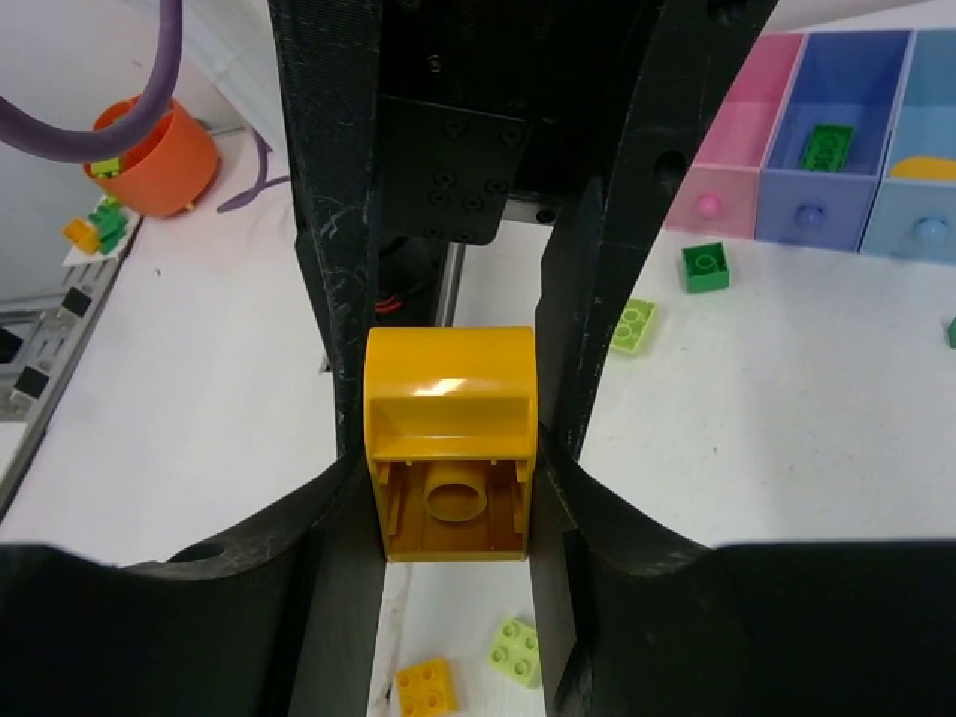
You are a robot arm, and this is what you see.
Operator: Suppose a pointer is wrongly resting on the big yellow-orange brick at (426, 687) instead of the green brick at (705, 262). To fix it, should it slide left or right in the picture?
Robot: right
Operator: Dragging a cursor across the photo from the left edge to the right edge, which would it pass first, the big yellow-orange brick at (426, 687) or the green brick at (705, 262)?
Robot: the big yellow-orange brick
